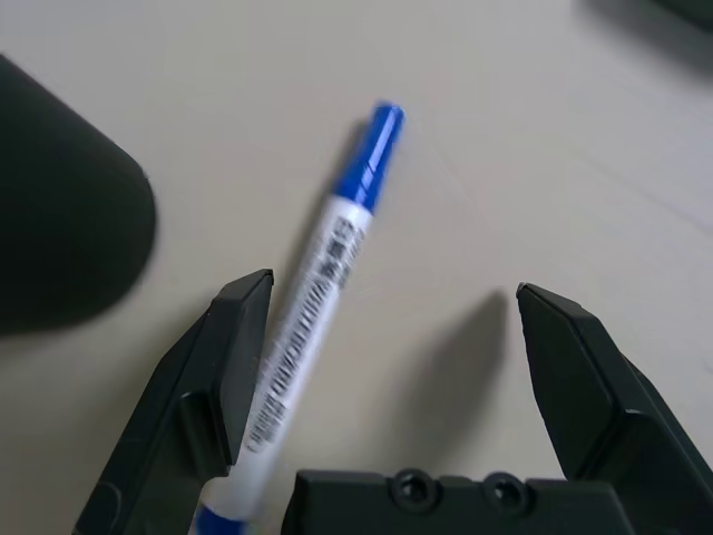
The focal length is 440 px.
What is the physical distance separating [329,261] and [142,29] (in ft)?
0.325

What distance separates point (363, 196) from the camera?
13.3 cm

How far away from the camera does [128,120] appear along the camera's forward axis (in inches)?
5.56

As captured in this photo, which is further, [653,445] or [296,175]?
[296,175]

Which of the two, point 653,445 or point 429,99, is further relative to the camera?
point 429,99

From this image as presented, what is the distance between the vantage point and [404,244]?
136mm

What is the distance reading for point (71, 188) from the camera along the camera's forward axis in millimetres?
93

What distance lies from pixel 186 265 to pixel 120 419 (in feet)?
0.167

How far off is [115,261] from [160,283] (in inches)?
0.76

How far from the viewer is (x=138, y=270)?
5.31 inches

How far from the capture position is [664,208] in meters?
0.135

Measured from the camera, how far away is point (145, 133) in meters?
0.141

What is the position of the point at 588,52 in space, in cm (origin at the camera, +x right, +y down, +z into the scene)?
(7.4, -6.9, 13.9)

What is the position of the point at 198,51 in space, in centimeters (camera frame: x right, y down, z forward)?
(-5.1, -7.1, 14.2)

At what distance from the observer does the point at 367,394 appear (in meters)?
0.132

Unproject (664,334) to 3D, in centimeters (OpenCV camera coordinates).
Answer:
(9.3, 1.9, 13.2)

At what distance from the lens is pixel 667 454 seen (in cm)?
6.9

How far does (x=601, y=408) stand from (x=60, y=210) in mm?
113

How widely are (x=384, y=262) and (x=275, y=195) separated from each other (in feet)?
0.132

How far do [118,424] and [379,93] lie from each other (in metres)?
0.131
